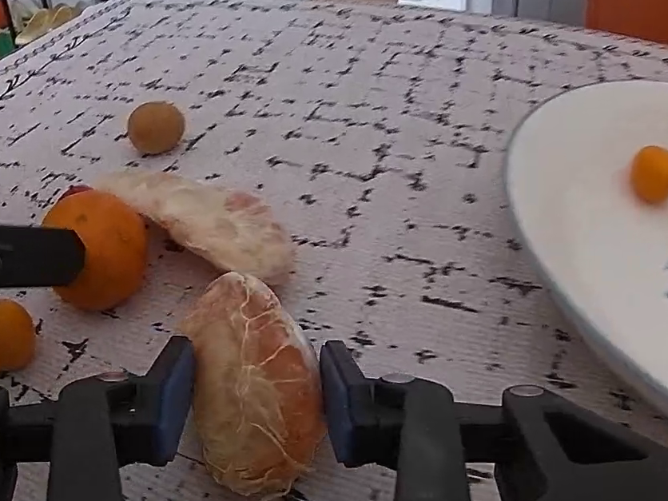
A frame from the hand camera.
Q1. I'm curious, is the yellowish-brown round fruit at x=157, y=125 wider than 0.01m? Write 1 for yes and 0 for no.
A1. 1

Q2. Please say whether the yellowish-brown round fruit at x=157, y=125 appears left or right of the peeled segment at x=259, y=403 in the photo.
A2. left

Q3. In the image, to move the peeled segment to the yellowish-brown round fruit at x=157, y=125, is the direction down or up?
A3. up

Q4. Along the camera's depth axis, is the peeled segment closer or farther than the yellowish-brown round fruit at x=157, y=125?
A4. closer

